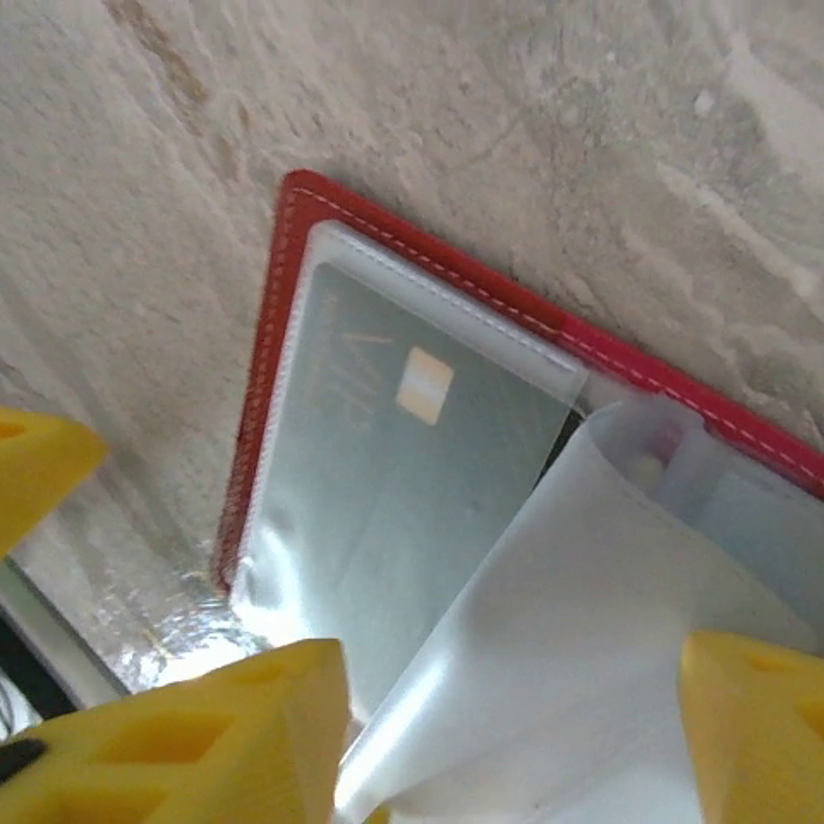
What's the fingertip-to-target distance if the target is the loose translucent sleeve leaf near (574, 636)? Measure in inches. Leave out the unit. 0.5
